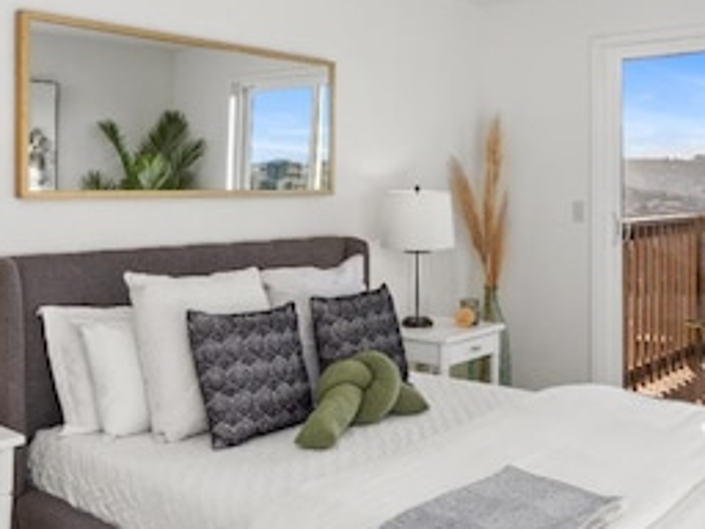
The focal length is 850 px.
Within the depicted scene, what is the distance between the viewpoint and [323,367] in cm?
319

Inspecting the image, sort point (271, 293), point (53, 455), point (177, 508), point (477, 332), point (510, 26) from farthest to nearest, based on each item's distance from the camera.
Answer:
point (510, 26)
point (477, 332)
point (271, 293)
point (53, 455)
point (177, 508)

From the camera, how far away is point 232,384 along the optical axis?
277 cm

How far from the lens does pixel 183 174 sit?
3.59 metres

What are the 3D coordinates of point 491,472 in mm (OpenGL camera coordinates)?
(380, -560, -2273)

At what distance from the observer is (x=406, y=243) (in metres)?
4.19

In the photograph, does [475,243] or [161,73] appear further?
[475,243]

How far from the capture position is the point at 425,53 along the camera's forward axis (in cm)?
476

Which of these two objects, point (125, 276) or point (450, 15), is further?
point (450, 15)

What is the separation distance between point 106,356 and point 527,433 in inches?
54.5

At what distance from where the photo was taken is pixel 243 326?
2.89 metres

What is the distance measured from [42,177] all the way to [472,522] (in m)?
2.07

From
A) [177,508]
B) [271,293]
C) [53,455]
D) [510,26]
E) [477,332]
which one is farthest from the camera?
[510,26]

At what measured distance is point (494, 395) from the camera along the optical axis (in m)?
3.19

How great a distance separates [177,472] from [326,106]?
2.20 metres

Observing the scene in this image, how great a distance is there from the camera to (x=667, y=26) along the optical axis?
14.4ft

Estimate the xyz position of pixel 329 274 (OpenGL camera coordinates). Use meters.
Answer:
(-0.09, -0.04, -3.59)

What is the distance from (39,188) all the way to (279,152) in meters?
1.15

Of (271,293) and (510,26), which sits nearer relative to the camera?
(271,293)

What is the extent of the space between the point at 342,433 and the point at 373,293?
801mm

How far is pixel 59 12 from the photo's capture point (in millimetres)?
3157

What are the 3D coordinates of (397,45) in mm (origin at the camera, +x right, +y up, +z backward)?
(257, 1192, -4583)

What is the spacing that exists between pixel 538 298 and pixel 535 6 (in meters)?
1.73
